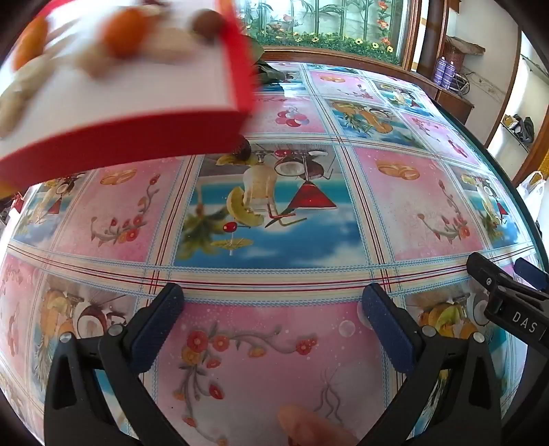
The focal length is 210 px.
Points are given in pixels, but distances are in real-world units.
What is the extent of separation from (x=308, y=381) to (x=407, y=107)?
1.508 feet

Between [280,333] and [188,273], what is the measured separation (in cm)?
6.3

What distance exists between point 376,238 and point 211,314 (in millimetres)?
116

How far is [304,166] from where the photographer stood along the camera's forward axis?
174 mm

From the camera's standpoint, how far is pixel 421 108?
320 mm

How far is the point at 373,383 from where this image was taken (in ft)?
0.260

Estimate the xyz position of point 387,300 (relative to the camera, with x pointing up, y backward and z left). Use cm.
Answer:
(-3.5, -8.5, -5.4)

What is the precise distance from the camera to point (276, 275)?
0.389 ft

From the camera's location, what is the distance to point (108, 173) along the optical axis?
0.179m

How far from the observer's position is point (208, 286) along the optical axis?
114mm

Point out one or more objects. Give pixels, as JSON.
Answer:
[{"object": "red-rimmed tray", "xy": [144, 134]}]

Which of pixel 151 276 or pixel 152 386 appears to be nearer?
pixel 152 386

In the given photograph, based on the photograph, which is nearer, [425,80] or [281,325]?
[281,325]

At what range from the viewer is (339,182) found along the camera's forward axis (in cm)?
16.4

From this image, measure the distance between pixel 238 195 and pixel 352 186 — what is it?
3.60 inches

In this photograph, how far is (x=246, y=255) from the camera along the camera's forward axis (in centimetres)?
12.6

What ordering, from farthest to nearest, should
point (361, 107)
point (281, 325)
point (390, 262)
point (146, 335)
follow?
point (361, 107) → point (390, 262) → point (281, 325) → point (146, 335)

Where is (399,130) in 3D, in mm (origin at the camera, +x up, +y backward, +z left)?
(132, -232, -176)
